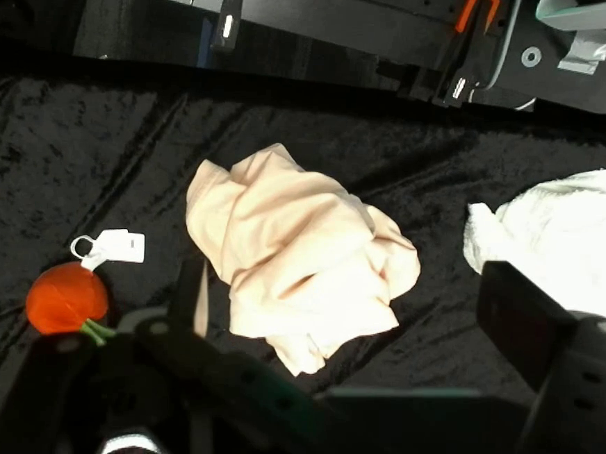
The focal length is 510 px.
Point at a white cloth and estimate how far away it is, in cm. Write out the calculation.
Position in the image: (315, 260)
Endpoints: (238, 334), (339, 185)
Span in pixels = √((339 - 238)² + (334 - 185)²) = 180 px
Real span ≈ 18.2 cm
Depth = focal length · real span / span in pixels = 510 · 18.2 / 180 = 51.6 cm
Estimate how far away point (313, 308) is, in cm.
50.7
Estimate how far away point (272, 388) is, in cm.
8.8
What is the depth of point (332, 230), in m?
0.459
